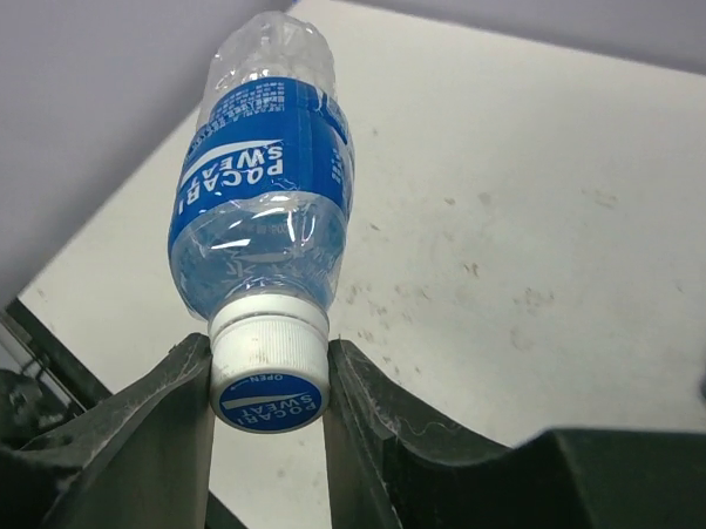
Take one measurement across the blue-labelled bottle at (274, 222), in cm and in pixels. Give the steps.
Actual size ≈ 5.1 cm
Opposite edges: (173, 211), (345, 231)
Size in the image = √((345 − 173)² + (231 − 211)²) = 173 px
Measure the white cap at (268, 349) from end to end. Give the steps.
Actual size ≈ 3.4 cm
Opposite edges: (267, 293), (270, 432)
Size in the image = √((270 − 267)² + (432 − 293)²) = 139 px
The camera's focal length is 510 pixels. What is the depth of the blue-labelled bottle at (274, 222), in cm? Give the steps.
Depth = focal length × actual size ÷ size in the image = 510 × 5.1 ÷ 173 = 15.0 cm
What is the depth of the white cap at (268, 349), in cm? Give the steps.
Depth = focal length × actual size ÷ size in the image = 510 × 3.4 ÷ 139 = 12.5 cm
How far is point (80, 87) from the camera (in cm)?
71.0
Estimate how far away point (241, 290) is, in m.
0.132
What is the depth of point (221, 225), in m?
0.139
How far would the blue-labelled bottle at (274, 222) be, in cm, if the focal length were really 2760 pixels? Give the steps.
Depth = focal length × actual size ÷ size in the image = 2760 × 5.1 ÷ 173 = 81.4 cm
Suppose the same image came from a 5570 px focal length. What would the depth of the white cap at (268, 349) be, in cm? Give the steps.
Depth = focal length × actual size ÷ size in the image = 5570 × 3.4 ÷ 139 = 136.2 cm
